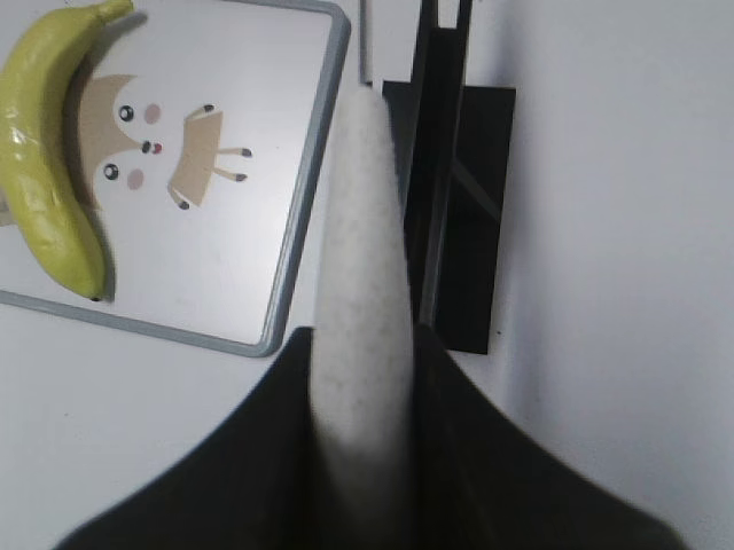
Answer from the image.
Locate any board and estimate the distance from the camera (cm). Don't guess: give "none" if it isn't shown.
(287, 252), 32.9 centimeters
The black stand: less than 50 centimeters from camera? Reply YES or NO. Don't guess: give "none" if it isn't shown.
YES
